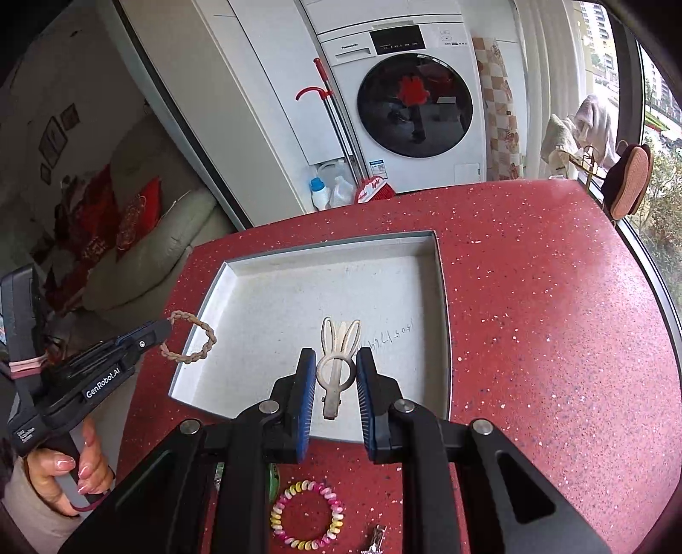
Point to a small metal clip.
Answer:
(375, 539)

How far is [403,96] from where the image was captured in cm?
81.2

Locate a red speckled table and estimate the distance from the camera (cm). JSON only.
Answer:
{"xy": [533, 298], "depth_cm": 20.8}

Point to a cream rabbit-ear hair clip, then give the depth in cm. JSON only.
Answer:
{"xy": [337, 358], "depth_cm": 12.4}

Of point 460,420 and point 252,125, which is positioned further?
point 252,125

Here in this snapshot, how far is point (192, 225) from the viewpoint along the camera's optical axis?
86.0cm

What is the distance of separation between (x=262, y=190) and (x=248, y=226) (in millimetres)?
225

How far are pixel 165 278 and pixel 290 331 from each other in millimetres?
872

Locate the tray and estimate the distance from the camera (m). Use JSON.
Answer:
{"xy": [324, 256], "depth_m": 0.317}

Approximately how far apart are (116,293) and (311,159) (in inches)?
46.02

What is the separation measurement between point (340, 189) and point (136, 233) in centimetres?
103.7

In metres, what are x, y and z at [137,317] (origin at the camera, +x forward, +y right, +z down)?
(1.052, -0.996, 0.136)

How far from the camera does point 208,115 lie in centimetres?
68.9

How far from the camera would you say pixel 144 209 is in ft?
3.387

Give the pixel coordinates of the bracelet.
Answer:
[190,337]

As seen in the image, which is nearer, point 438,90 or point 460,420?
point 460,420

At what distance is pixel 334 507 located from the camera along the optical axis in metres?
0.157

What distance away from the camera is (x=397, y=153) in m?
1.038

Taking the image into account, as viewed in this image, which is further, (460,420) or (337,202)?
(337,202)

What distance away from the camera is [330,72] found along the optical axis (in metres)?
0.744

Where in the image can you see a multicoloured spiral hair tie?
(307,522)

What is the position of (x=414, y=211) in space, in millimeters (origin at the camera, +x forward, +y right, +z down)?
(342, 112, -110)

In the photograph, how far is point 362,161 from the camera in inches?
41.89
